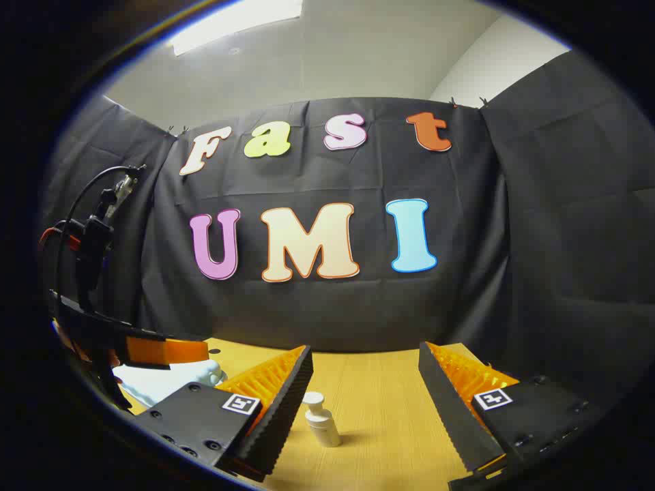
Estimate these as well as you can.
Query: Estimate how far from the lens the point at (403, 415) is.
Result: About 334 millimeters from the camera.
Query: Can you measure the point at (346, 331) to the point at (507, 258)?
Result: Roughly 750 millimeters in a straight line.
Query: Work out how far the point at (507, 258) is from the camera's viewpoint.
Result: That's 686 millimeters.
Query: Ranking the point at (310, 120) and the point at (496, 254) by distance from the camera, which comes out farther?
Result: The point at (310, 120) is further.
Query: Please tell me the depth of the point at (346, 331) as seen from the camera.
Result: It's roughly 764 millimeters from the lens.
